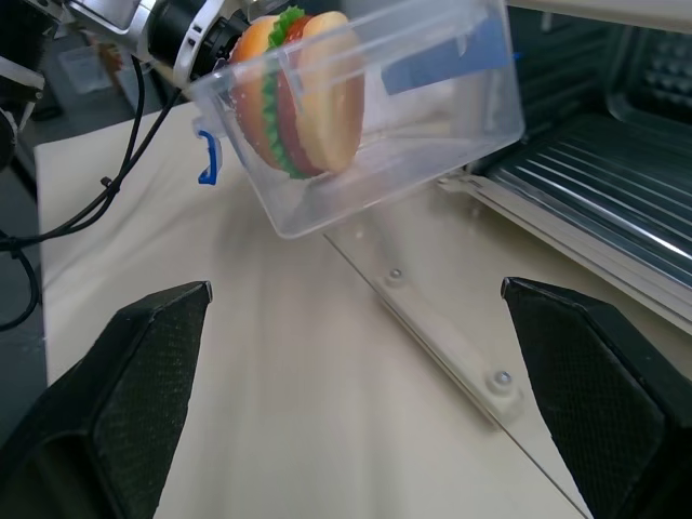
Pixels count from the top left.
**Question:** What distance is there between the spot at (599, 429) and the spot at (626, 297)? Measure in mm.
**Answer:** 271

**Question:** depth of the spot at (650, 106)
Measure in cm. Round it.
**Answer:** 39

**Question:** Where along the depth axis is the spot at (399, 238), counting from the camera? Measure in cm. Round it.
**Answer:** 37

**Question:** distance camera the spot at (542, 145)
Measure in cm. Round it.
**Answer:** 38

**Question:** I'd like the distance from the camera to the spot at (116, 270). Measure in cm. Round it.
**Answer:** 38

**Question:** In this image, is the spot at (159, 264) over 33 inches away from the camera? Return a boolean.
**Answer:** False

